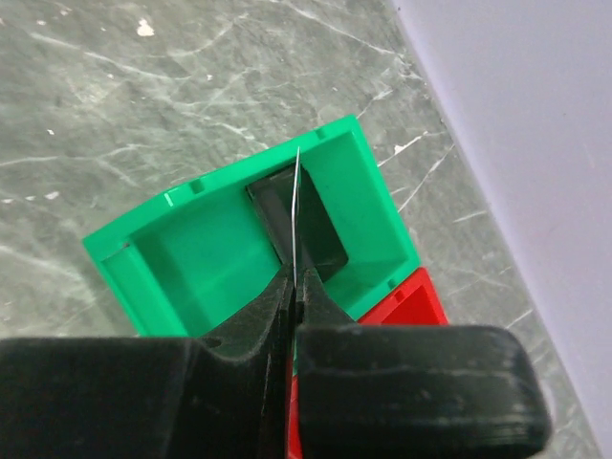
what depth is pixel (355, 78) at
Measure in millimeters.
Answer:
374 millimeters.
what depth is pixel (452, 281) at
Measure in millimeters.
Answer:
412 millimeters.
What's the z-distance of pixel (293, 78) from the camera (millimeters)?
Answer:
333 millimeters.
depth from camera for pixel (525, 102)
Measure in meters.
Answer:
0.392 meters.
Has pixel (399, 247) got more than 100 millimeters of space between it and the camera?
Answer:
Yes.
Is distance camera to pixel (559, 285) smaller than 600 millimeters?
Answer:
Yes.
